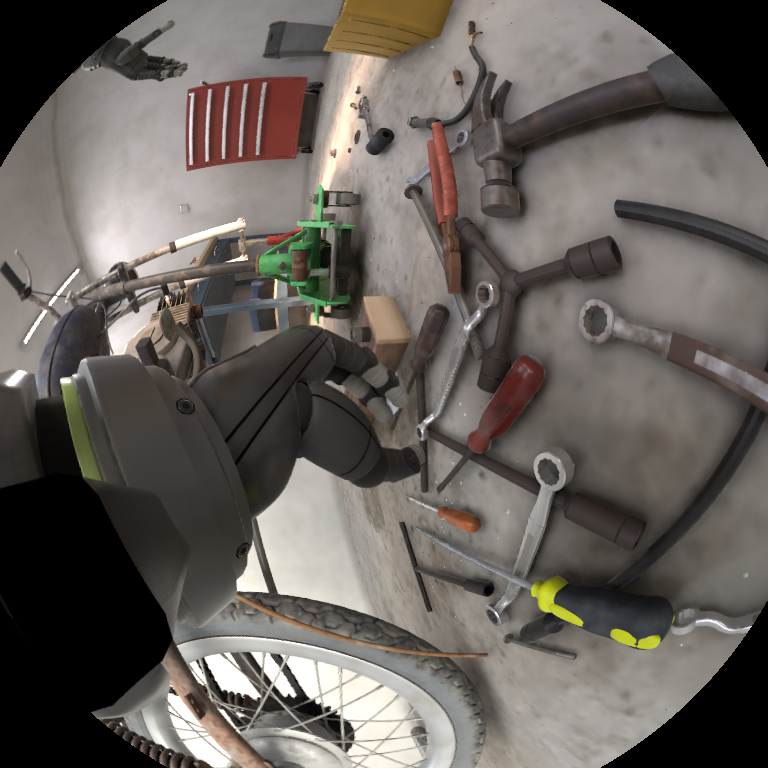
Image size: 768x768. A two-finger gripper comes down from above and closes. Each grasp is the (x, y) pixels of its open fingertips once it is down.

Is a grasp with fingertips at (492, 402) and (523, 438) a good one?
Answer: Yes

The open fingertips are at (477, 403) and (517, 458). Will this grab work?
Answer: Yes

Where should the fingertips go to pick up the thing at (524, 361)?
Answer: [[485, 404], [523, 447]]

